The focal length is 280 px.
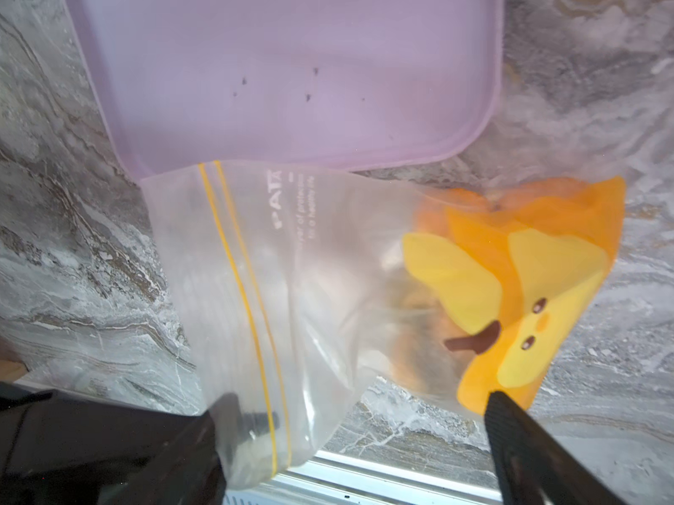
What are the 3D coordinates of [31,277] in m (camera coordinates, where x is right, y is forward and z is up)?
(-0.345, 0.352, -0.026)

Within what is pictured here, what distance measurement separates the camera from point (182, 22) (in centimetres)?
19.2

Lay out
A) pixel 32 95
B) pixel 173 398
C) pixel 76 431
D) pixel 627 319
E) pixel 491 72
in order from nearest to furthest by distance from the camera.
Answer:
pixel 76 431, pixel 491 72, pixel 627 319, pixel 32 95, pixel 173 398

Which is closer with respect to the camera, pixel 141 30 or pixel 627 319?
pixel 627 319

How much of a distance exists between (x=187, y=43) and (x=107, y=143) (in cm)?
11.6

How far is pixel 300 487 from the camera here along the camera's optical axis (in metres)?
0.32

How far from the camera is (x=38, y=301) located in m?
0.36

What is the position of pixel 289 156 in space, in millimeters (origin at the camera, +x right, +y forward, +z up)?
(-32, 196, 61)

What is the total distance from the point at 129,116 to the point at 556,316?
1.005 ft

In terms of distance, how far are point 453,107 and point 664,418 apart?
229 mm

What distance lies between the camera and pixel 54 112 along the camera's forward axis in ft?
0.85

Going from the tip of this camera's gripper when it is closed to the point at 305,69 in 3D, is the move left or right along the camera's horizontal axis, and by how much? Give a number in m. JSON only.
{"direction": "left", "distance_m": 0.027}

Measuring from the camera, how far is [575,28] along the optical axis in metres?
0.13

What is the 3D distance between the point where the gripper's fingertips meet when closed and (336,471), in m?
0.25

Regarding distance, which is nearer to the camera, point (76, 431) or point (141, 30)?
point (76, 431)

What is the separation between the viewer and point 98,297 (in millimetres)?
323

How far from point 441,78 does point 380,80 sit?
0.03 metres

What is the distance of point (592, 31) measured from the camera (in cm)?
12.6

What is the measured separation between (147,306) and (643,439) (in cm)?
42.0

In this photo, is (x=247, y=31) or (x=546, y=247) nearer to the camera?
(x=546, y=247)

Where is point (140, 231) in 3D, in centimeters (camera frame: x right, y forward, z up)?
(-17.5, 27.1, 1.8)

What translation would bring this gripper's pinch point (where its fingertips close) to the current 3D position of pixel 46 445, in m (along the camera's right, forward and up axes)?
(-0.099, 0.002, -0.007)

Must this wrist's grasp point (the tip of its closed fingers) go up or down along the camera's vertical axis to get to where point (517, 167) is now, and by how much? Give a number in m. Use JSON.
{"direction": "up", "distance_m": 0.094}

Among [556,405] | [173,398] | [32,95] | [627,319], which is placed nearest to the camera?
[627,319]

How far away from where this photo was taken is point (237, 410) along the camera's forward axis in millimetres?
102

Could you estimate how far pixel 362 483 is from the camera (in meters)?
0.28

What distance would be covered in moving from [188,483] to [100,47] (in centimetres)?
27.5
